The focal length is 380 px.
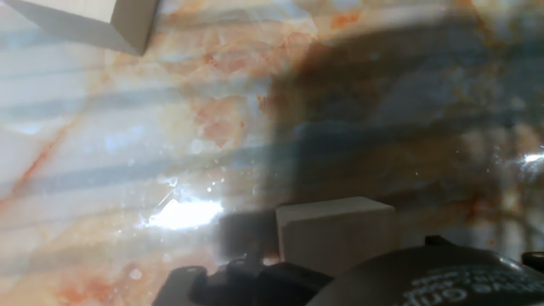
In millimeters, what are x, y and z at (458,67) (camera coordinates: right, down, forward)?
(124, -60, 264)

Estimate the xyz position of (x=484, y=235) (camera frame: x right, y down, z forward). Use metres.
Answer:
(0.140, 0.055, 0.261)

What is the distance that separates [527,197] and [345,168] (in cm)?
12.9

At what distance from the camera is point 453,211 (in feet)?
0.851

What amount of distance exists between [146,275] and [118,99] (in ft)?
0.362

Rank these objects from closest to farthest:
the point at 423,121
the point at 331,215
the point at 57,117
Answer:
the point at 331,215 → the point at 57,117 → the point at 423,121

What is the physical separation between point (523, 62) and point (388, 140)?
0.112 meters

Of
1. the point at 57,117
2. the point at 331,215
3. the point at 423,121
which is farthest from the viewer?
the point at 423,121

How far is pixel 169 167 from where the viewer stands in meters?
0.242

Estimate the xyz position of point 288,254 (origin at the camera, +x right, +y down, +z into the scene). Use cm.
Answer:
(0.5, 4.9, 19.0)

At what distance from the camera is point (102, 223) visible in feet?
0.776

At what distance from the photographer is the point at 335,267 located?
0.191 m

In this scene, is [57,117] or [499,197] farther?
[499,197]

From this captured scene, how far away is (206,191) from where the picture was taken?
0.243 metres

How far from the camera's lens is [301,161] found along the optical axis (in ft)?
0.822

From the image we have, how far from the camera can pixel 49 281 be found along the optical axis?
23.2 cm

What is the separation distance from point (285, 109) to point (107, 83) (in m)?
0.112

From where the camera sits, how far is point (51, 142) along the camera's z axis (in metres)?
0.235

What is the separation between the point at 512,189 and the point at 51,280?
30.3cm

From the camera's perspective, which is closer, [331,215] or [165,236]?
[331,215]

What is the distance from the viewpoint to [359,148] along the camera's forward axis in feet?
0.835

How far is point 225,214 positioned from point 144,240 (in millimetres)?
52

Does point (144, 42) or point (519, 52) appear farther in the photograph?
point (519, 52)
